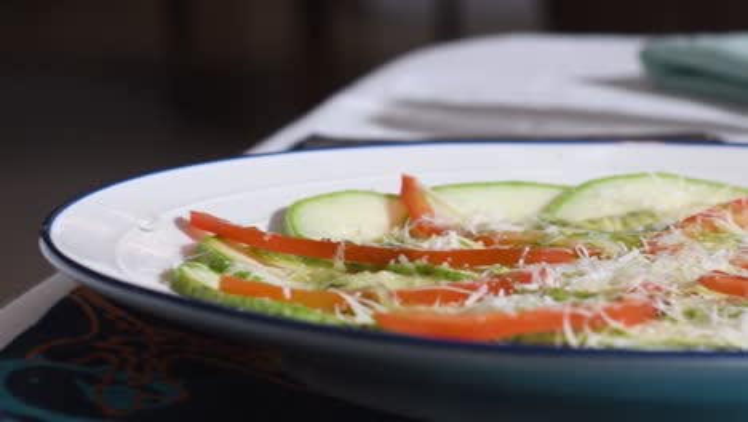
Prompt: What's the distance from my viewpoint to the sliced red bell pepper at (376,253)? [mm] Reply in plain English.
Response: The estimated depth of the sliced red bell pepper at (376,253) from the camera is 493mm.

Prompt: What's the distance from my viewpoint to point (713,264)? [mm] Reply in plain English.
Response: The estimated depth of point (713,264) from the camera is 474mm.

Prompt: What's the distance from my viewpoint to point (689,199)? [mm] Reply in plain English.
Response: The estimated depth of point (689,199) from the camera is 583mm.

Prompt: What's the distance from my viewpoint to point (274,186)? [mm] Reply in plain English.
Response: The estimated depth of point (274,186) from the camera is 566mm.

